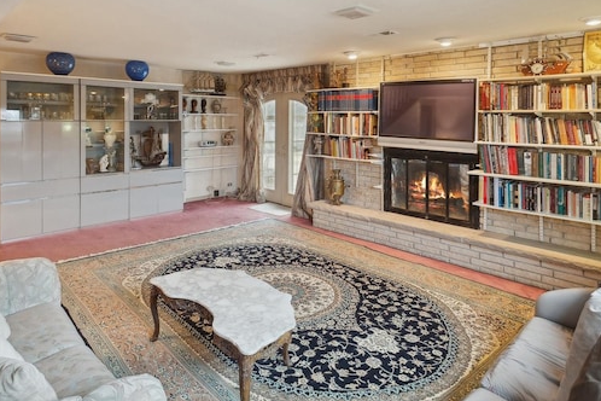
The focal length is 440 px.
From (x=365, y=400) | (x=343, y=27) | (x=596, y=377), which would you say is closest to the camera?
(x=596, y=377)

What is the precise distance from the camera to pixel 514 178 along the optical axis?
4.68 m

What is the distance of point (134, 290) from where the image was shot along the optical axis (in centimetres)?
399

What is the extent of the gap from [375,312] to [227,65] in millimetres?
5025

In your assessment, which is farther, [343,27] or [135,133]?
[135,133]

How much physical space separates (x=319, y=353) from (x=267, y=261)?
6.48 feet

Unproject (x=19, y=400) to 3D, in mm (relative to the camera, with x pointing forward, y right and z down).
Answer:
(1309, -853, 608)

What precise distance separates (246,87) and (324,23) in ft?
14.5

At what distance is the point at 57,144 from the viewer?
6.01 meters

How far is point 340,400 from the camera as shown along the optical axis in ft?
8.00

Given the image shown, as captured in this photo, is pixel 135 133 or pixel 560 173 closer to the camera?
pixel 560 173

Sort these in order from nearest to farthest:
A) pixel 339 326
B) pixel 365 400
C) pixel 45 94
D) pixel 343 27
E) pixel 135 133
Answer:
1. pixel 365 400
2. pixel 339 326
3. pixel 343 27
4. pixel 45 94
5. pixel 135 133

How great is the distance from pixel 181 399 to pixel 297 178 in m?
5.36

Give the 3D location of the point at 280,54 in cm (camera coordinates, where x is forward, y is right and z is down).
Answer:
(594, -27, -194)

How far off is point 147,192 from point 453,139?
15.3 feet

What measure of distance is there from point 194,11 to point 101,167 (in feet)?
12.4

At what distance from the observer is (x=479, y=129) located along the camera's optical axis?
503cm

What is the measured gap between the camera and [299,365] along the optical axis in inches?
110

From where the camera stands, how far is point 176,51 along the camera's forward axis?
5718 millimetres

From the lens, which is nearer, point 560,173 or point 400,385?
point 400,385

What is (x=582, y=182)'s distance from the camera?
425 cm

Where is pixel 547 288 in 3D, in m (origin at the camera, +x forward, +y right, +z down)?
(4.23, 2.37, 0.84)

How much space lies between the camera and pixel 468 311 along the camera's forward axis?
3655 mm
